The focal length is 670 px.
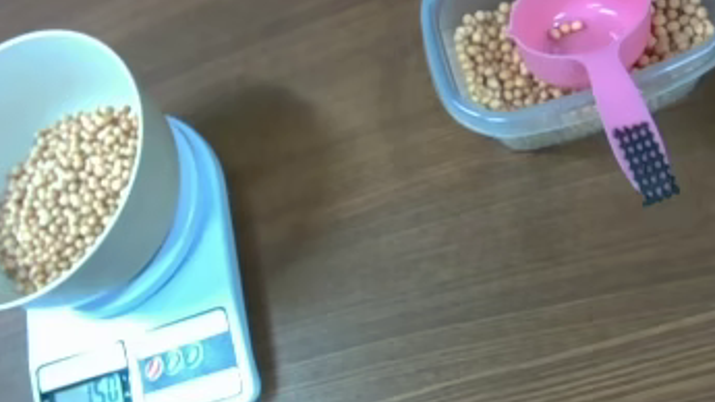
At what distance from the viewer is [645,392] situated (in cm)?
32.9

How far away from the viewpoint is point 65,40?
428 mm

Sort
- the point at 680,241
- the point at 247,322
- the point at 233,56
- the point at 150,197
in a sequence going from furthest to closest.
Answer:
1. the point at 233,56
2. the point at 247,322
3. the point at 150,197
4. the point at 680,241

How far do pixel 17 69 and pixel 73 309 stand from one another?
0.495 ft

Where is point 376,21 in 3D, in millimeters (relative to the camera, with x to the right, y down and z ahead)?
(15, -122, 477)

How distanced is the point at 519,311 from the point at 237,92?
0.258m

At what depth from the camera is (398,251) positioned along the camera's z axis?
0.411 meters

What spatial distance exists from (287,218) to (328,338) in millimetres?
87

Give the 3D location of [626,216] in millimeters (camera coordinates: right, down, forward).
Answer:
(153, 8, 365)

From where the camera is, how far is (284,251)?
0.441 meters

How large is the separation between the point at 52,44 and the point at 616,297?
36.0cm

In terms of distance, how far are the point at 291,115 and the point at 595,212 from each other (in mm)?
217

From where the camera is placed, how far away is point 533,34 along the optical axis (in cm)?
37.5

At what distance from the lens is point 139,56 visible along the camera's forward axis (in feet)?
1.799

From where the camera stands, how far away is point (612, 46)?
32.6 cm

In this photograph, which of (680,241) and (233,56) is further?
(233,56)

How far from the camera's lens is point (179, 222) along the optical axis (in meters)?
0.431

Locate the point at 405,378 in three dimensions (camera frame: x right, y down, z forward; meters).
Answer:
(0.028, 0.103, 0.382)

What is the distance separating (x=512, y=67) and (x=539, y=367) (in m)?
0.173

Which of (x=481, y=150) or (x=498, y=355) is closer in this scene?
(x=498, y=355)

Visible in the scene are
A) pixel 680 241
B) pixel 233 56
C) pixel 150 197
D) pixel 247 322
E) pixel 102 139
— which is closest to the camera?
pixel 680 241

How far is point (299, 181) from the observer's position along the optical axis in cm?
45.5

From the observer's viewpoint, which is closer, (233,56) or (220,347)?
(220,347)
